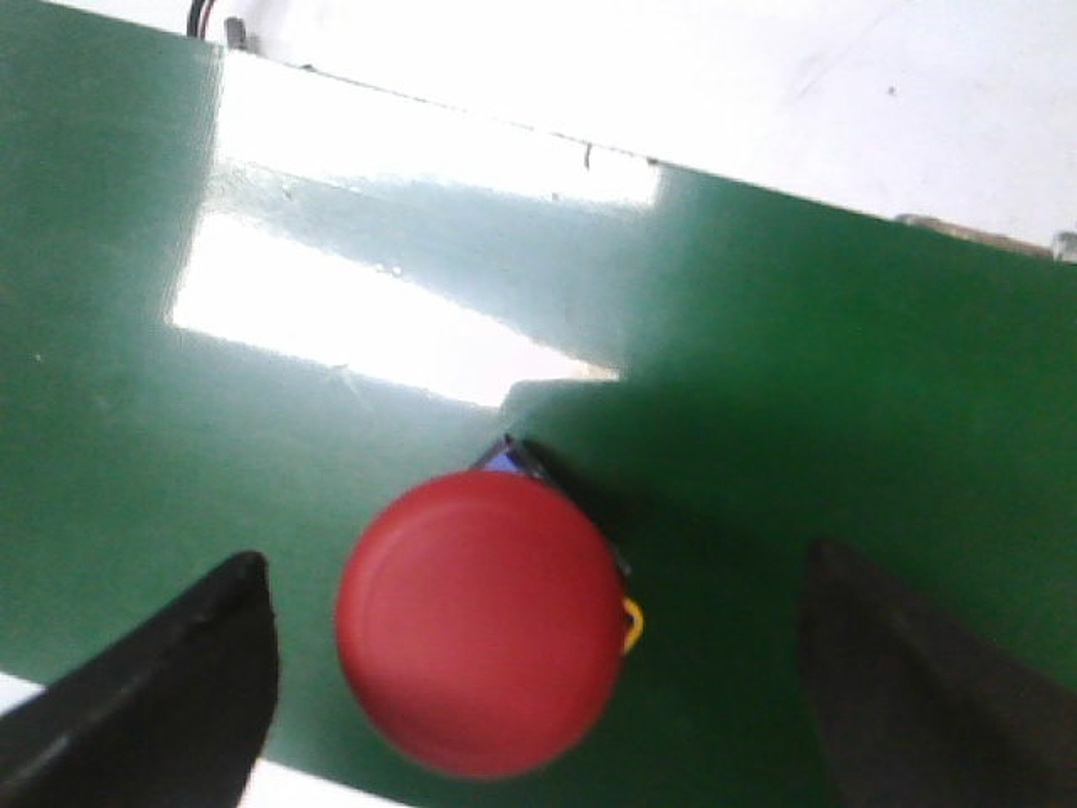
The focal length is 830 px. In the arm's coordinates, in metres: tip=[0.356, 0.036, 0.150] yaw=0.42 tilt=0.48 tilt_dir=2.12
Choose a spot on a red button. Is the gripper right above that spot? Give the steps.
Red button: at (480, 613)
Spot straight below the gripper: (554, 612)
Offset right in the image ≈ -0.007 m
Offset up in the image ≈ 0.003 m
Image right, in the arm's axes = (cos(yaw), sin(yaw)) = (cos(0.42), sin(0.42)) = (0.913, 0.408)
Image up, in the arm's axes = (-sin(yaw), cos(yaw)) = (-0.408, 0.913)
Move = offset right × image right + offset up × image up = -0.007 × (0.913, 0.408) + 0.003 × (-0.408, 0.913) = (-0.008, 0.000) m
New position = tip + move = (0.356, 0.036) + (-0.008, 0.000) = (0.348, 0.036) m
Length of the move = √((-0.008)² + 0.000²) = 0.008 m
Lined up (within 0.02 m)? 0.008 < 0.02, so yes
